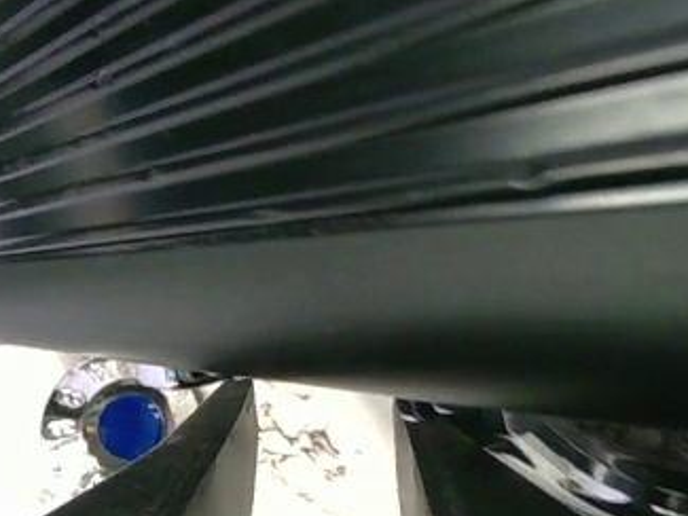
The estimated depth of pixel (x=352, y=449) from the camera is 16.6cm.
From the lens, pixel (x=28, y=335) is about 10.6cm away.
As for pixel (x=180, y=457) and pixel (x=214, y=282), the farther away is pixel (x=180, y=457).
Pixel (x=360, y=478) lies at roughly 16.6cm from the camera.
Between pixel (x=180, y=457) and pixel (x=214, y=282), the distance is 4.1cm.
Measured from the camera, the closer of pixel (x=115, y=102) and pixel (x=176, y=398) is pixel (x=115, y=102).
The 3D distance between pixel (x=176, y=398) and pixel (x=352, y=449) comes to 5.6cm.
